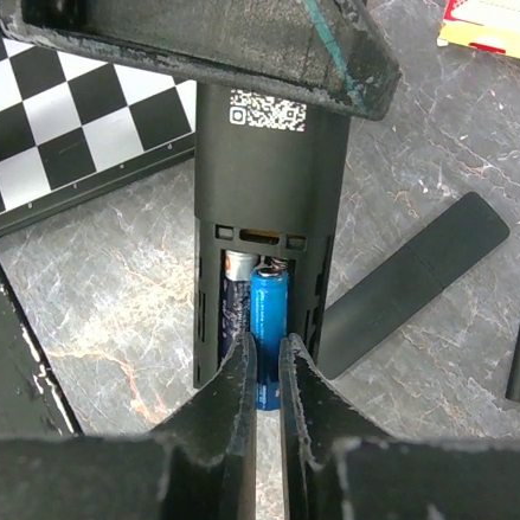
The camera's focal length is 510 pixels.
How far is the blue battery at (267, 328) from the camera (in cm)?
14.0
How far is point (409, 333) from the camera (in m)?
0.33
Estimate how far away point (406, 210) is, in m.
0.34
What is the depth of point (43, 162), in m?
0.35
